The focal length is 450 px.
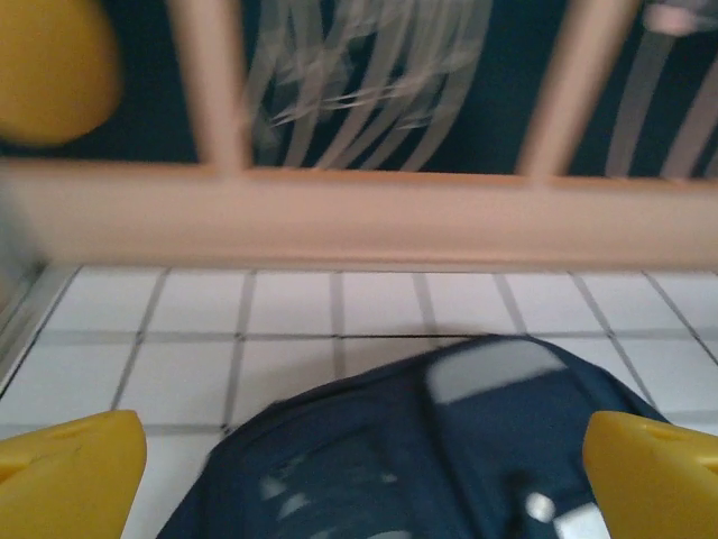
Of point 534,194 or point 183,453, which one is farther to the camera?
point 534,194

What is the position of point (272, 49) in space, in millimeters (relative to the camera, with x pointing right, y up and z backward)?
(-77, 202, -401)

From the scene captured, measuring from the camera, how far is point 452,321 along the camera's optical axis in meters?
0.484

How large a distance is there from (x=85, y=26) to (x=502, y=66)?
376 mm

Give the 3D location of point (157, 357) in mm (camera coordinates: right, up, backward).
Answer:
(-192, -82, -425)

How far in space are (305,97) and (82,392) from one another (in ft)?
1.121

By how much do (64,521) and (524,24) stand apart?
46.6 cm

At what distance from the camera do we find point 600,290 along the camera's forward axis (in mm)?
538

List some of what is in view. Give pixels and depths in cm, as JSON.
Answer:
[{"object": "backpack", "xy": [449, 460], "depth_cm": 28.2}]

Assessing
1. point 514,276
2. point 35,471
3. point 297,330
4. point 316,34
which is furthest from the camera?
point 514,276

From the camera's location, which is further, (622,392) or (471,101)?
(471,101)

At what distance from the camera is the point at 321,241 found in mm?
541

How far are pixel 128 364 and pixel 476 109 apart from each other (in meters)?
0.423

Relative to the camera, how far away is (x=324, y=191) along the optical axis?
0.499m

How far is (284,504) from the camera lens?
0.266 m

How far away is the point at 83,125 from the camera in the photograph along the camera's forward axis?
435 millimetres

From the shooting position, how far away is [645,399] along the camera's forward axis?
0.427m

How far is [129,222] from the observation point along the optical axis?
1.665 ft
